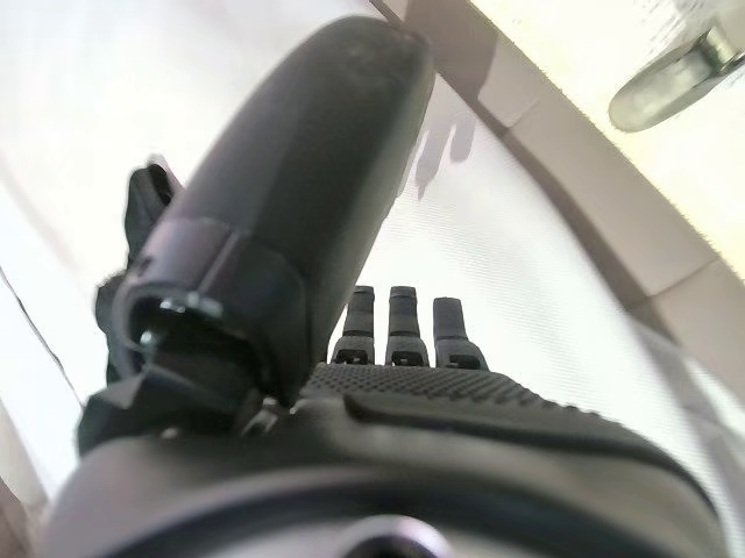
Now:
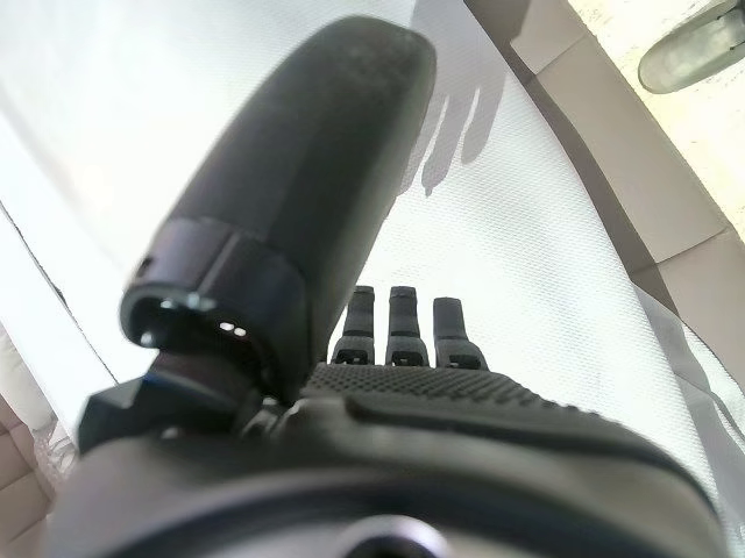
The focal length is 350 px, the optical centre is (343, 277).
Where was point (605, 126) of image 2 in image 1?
[581, 168]
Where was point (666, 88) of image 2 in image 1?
[638, 126]
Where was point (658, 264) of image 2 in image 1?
[653, 296]
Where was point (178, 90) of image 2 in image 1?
[175, 162]
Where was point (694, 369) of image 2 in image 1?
[706, 401]
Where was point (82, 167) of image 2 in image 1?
[84, 236]
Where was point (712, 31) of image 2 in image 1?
[674, 73]
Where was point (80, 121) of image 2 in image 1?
[84, 194]
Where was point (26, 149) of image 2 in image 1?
[31, 221]
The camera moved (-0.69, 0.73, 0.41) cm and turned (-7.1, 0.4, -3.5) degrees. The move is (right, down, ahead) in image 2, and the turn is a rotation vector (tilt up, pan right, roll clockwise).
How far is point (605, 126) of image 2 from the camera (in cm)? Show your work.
Match in image 1: (581, 168)
Lens distortion: small
Without the rotation = (581, 168) rotated by (7.1, -0.4, 3.5) degrees = (596, 135)
Parallax in x = 596 - 605 = -9 px, too small to triangulate
Estimated depth ≈ 34.6 cm
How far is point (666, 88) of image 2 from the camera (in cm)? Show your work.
Match in image 1: (638, 126)
Lens distortion: small
Without the rotation = (638, 126) rotated by (7.1, -0.4, 3.5) degrees = (662, 92)
Parallax in x = 662 - 666 = -4 px, too small to triangulate
Estimated depth ≈ 44.9 cm
